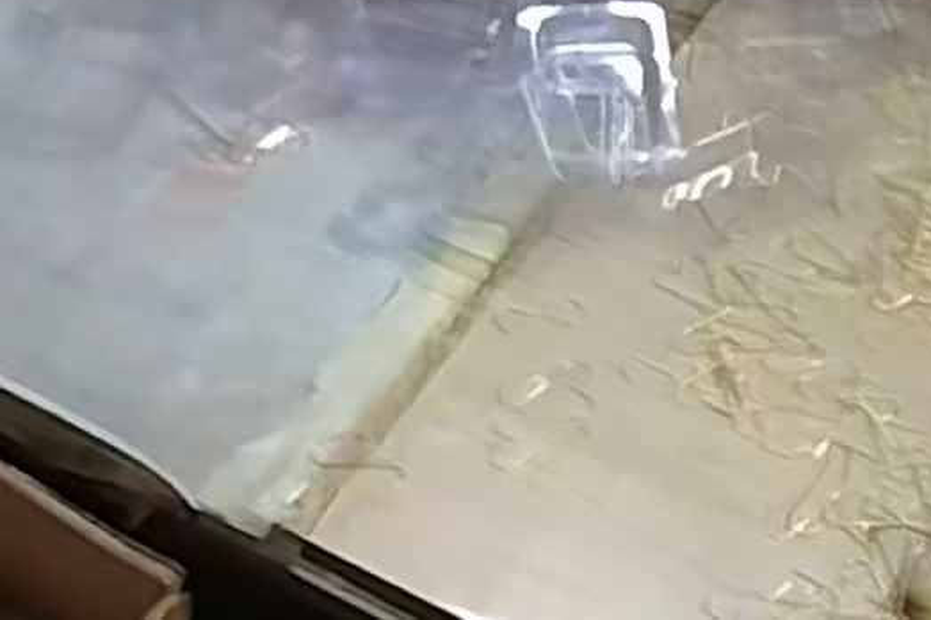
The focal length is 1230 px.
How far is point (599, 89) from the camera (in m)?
0.587
